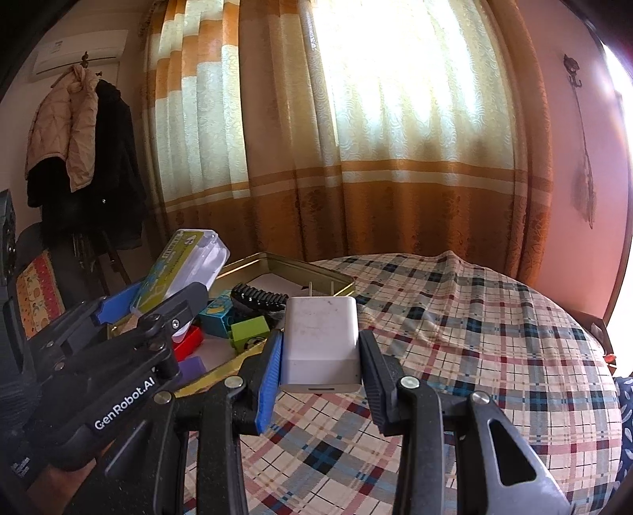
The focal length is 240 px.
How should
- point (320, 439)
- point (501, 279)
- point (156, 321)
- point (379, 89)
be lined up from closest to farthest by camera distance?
point (156, 321) → point (320, 439) → point (501, 279) → point (379, 89)

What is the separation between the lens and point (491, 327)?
0.793ft

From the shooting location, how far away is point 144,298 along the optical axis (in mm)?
136

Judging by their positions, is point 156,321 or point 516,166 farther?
point 516,166

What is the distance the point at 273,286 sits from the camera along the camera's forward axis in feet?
1.248

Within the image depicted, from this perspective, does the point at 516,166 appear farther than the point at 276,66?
No

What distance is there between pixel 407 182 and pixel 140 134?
1.641 meters

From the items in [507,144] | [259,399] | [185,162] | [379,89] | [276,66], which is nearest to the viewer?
[259,399]

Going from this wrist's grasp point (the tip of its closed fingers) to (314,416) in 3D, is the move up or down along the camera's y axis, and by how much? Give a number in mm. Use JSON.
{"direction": "down", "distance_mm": 86}

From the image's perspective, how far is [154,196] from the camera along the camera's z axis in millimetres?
1247

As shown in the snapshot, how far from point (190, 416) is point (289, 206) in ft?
2.594

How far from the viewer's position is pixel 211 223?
1077 mm

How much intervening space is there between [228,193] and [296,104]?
0.486m

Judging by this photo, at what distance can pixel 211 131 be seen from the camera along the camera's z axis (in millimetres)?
886

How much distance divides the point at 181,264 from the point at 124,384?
94mm

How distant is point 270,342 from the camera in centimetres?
10.3

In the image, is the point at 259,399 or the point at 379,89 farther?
the point at 379,89

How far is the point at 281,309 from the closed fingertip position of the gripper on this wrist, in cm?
14.4

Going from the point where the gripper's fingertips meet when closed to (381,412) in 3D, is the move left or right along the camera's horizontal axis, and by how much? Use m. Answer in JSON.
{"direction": "right", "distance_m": 0.019}

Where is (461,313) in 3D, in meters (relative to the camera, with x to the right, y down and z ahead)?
(0.189, 0.053, 0.280)

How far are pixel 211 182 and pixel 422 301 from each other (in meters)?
1.031

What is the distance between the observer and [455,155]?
0.500 m

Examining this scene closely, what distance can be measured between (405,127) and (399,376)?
66.7cm

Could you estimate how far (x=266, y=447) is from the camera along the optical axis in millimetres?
154

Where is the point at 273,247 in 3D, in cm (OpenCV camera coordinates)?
(-15.7, -8.8, 83.0)

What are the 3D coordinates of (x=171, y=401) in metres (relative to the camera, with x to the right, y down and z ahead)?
(-0.048, 0.042, 0.061)

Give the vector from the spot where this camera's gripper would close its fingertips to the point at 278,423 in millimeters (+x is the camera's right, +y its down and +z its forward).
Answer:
(-36, 91, 47)
